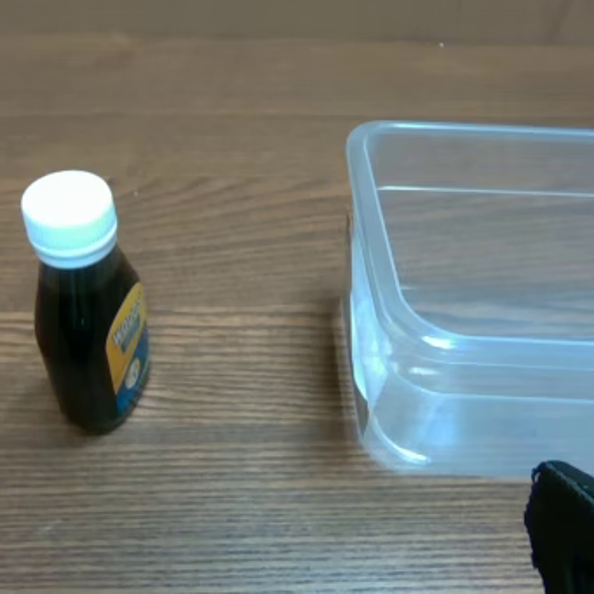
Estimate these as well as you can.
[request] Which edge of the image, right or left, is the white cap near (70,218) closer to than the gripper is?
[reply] left
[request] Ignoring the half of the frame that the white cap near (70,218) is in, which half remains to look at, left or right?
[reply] right
